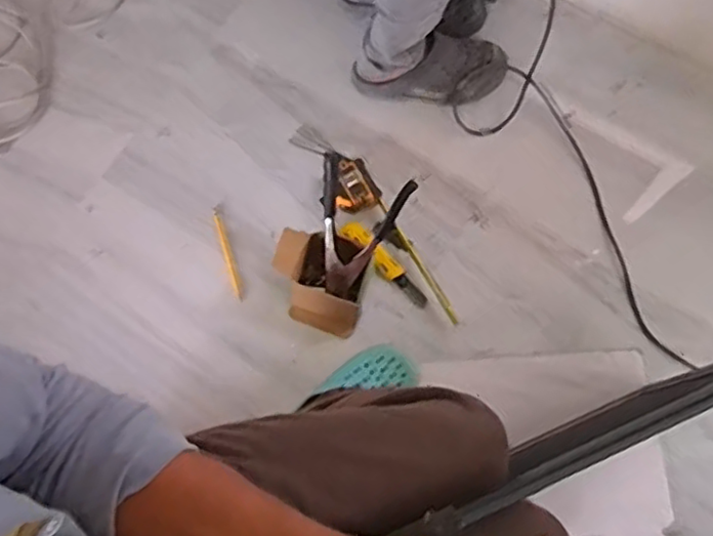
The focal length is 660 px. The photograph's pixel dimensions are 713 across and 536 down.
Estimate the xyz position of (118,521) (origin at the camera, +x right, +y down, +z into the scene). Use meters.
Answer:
(-0.133, 0.141, 0.361)

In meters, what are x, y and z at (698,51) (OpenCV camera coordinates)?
(0.612, -0.388, 1.223)

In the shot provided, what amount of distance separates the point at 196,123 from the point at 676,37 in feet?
2.93

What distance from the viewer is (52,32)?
1307 mm

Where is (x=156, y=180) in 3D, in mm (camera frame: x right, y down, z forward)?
(-371, -161, 1210)

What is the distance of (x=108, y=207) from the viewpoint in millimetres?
1186

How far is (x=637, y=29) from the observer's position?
1250 mm

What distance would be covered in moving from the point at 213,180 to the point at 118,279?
0.25m

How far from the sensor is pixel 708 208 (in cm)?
128.3

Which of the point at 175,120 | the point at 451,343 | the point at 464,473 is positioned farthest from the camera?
the point at 175,120

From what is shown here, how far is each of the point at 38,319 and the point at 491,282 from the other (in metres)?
0.79

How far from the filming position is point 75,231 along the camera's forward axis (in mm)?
1168

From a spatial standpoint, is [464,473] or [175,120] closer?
[464,473]

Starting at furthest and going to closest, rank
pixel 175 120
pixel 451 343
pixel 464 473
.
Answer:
pixel 175 120 → pixel 451 343 → pixel 464 473

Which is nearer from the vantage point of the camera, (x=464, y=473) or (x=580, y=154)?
(x=464, y=473)

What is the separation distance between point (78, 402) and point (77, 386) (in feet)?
0.04

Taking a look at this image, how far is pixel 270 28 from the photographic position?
131.9cm

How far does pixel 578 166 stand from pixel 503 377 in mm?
415

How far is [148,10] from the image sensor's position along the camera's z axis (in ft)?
4.39

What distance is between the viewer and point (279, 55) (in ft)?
4.22

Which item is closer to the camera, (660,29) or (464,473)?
(464,473)

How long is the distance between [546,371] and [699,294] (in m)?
0.34

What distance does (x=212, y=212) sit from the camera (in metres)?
1.19
